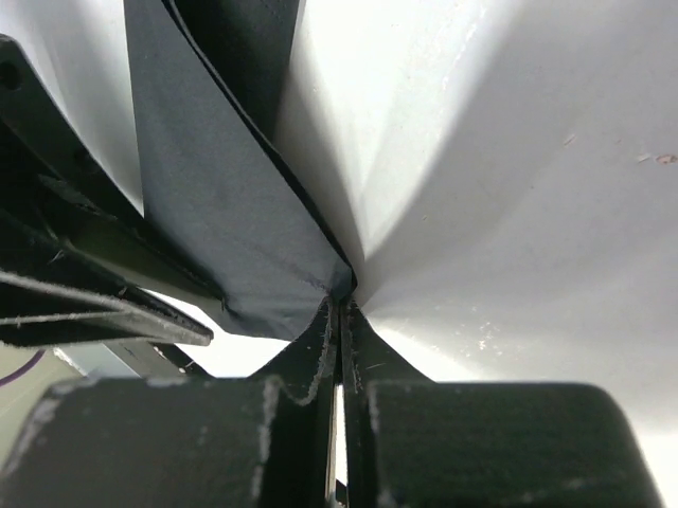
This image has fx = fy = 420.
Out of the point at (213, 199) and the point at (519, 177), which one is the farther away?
The point at (213, 199).
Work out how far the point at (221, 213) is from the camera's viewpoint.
~149 mm.
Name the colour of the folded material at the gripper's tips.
Dark grey, nearly black
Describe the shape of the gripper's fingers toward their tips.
They taper from broad, blocky bases to narrow tips.
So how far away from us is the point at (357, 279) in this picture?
~141 mm.
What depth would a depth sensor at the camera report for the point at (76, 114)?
~183 mm.
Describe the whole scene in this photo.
A dark gripper reaches in from the bottom of the view, with its narrow tips meeting at the corner of a dark, folded, flat piece of material. Beneath is a pale, slightly scuffed surface with soft shadows across it. Some black structural parts stick in from the left side.
